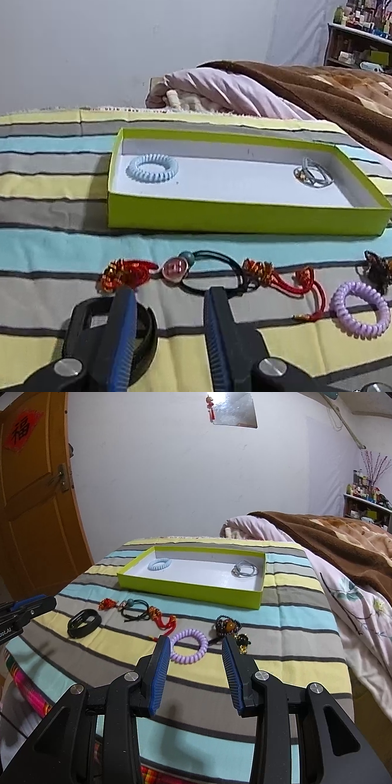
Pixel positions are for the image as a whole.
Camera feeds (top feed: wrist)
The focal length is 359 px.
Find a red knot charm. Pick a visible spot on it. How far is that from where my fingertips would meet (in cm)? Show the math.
Where the fingertips would meet: pixel (166, 298), depth ≈ 13.1 cm
Red knot charm: pixel (125, 273), depth ≈ 24.6 cm
Ahead = object depth − fingertip depth = 24.6 − 13.1 = 11.5 cm
Right of the fingertips ≈ -2.9 cm
Down from the fingertips ≈ 1.3 cm
Distance = √(ahead² + right² + down²) = √(11.5² + (-2.9)² + 1.3²) = 11.9 cm
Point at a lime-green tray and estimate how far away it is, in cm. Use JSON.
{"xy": [249, 220], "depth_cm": 30.0}
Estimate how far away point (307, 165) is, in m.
0.432
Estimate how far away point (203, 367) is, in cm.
19.8
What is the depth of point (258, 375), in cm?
7.3
